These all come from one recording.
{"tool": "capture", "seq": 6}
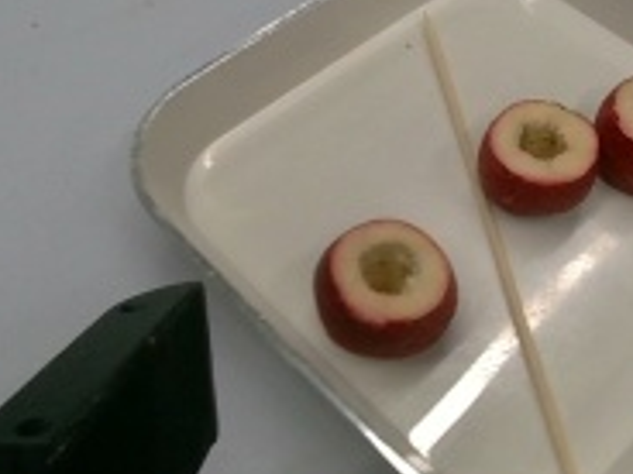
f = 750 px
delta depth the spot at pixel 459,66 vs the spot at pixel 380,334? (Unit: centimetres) Close to 6.4 centimeters.
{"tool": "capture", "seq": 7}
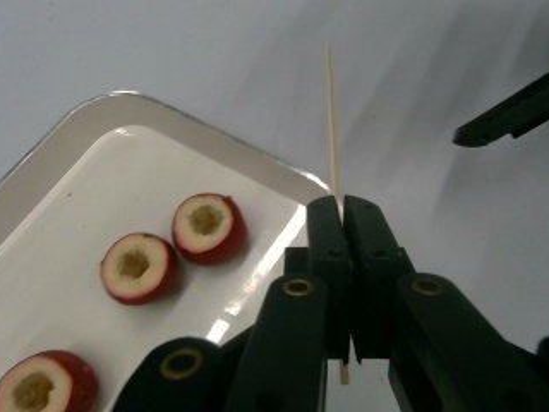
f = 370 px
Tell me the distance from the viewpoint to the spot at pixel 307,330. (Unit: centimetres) Somewhere near 5.9 centimeters.
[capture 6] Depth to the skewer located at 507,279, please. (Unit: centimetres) Roughly 17.7 centimeters.
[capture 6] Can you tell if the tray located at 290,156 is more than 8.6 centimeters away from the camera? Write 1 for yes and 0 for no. 1
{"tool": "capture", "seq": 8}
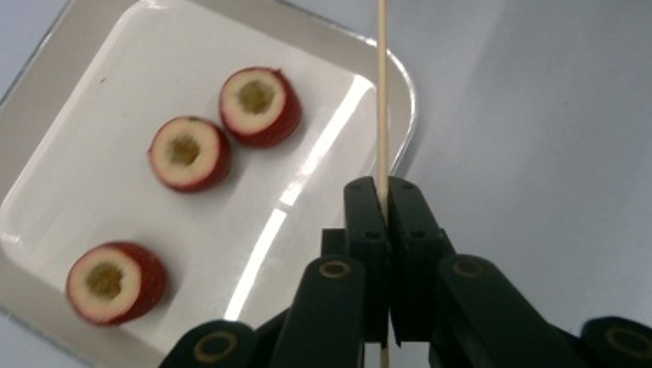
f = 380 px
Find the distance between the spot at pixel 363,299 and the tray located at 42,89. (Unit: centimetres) Around 16.9 centimeters, point to point.
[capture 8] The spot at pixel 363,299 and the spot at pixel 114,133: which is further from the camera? The spot at pixel 114,133 is the more distant one.
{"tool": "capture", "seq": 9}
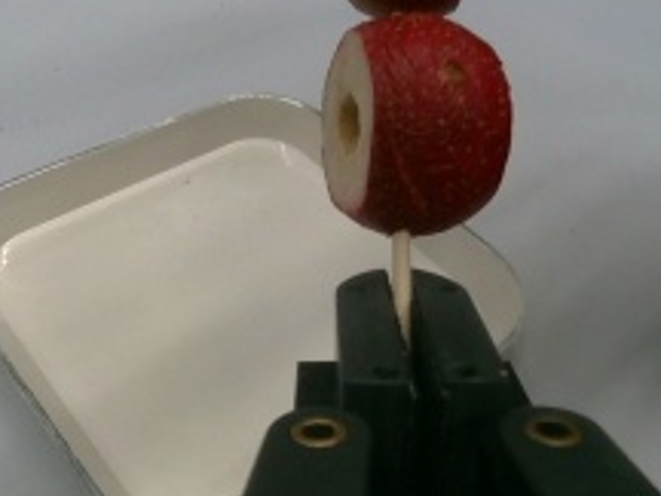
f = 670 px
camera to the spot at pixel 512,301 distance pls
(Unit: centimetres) 22.4 centimeters from the camera.
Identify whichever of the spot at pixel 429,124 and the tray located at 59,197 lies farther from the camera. Probably the tray located at 59,197.
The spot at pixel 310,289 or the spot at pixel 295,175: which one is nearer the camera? Should be the spot at pixel 310,289.
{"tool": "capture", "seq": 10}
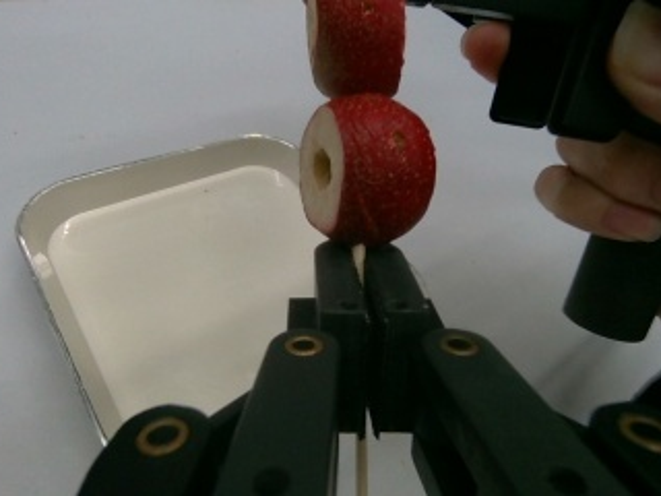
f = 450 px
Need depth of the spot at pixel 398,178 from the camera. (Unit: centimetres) Depth: 8.4 centimeters.
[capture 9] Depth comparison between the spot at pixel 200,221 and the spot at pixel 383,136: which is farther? The spot at pixel 200,221, it's more distant.
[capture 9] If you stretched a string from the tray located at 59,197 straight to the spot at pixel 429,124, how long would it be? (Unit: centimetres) About 19.6 centimeters, straight-line.
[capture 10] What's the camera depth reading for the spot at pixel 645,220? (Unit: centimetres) Depth: 13.3 centimeters.
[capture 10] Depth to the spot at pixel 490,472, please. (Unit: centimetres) Depth: 5.1 centimeters.
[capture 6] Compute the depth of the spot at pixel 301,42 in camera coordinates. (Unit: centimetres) Around 21.2 centimeters.
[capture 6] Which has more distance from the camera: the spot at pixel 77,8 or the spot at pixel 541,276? That would be the spot at pixel 77,8.
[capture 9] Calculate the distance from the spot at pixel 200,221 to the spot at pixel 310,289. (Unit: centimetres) It comes to 5.0 centimeters.
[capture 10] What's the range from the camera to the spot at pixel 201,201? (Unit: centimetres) The spot at pixel 201,201 sits about 24.0 centimeters away.
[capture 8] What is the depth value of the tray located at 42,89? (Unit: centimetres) It's 16.1 centimeters away.
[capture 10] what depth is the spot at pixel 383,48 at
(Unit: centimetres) That's 9.0 centimeters.
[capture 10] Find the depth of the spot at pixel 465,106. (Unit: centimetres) Looks like 38.9 centimeters.
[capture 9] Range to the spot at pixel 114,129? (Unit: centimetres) I'd estimate 28.2 centimeters.
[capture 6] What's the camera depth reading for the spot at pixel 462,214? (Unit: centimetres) 18.9 centimeters from the camera.
